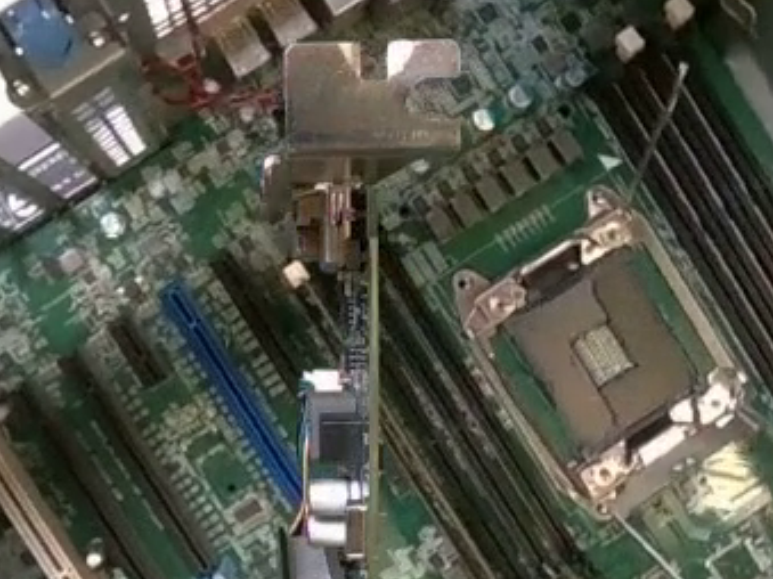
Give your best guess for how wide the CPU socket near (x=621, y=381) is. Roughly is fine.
roughly 8 cm
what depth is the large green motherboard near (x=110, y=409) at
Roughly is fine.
roughly 30 cm
